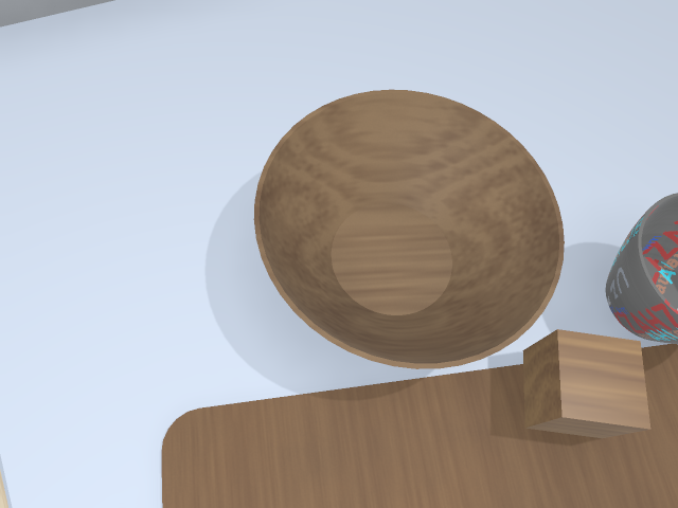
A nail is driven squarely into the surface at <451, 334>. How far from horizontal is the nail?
38 degrees

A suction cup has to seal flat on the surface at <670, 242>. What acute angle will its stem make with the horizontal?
18 degrees

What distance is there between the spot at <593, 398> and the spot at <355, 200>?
5.5 inches

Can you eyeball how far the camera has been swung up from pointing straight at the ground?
25 degrees

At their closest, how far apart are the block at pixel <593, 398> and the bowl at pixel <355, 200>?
0.6 inches

